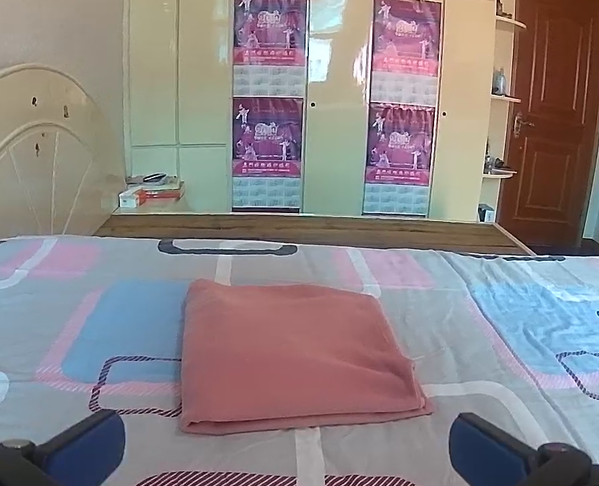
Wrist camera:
Question: closest to cam between the spot at pixel (280, 355) and the spot at pixel (200, 250)?
Answer: The spot at pixel (280, 355).

Question: Who's closer to the camera, the spot at pixel (586, 55) or the bed at (571, 298)?
Answer: The bed at (571, 298).

Question: How far off is the bed at (571, 298) from the spot at pixel (271, 55)?
Answer: 92.7 inches.

Question: Tell me the distance from the viewpoint to the spot at pixel (271, 55).
Answer: 107.4 inches.

Question: Which is farther away in this picture, the spot at pixel (157, 314) or the spot at pixel (248, 343)?
Answer: The spot at pixel (157, 314).

Question: Straight-line distance, the spot at pixel (280, 355) to the spot at pixel (248, 343)?
Answer: 1.7 inches.

Question: What is the depth value of the spot at pixel (224, 76)?
Answer: 108.2 inches.

